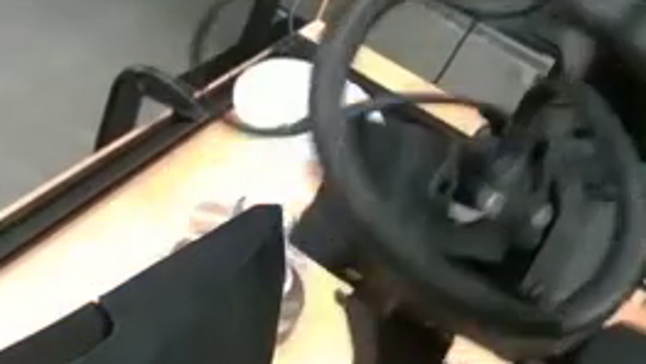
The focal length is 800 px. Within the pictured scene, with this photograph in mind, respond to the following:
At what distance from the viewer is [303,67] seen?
0.50 metres

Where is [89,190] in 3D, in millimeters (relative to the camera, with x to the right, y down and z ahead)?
(-168, 5, 598)

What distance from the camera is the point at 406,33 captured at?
124.54 inches

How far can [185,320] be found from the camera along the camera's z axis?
74mm

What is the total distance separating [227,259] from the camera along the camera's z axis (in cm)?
8.8

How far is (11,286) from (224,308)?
0.48 m

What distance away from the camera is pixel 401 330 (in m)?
0.26

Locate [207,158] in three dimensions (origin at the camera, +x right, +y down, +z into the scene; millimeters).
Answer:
(-97, -21, 692)

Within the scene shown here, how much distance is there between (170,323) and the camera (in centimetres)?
7.3

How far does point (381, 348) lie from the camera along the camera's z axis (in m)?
0.26

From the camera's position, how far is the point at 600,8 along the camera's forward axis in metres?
0.21

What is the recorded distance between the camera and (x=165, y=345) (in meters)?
0.07

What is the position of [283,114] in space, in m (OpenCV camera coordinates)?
(-0.022, -0.040, 0.462)
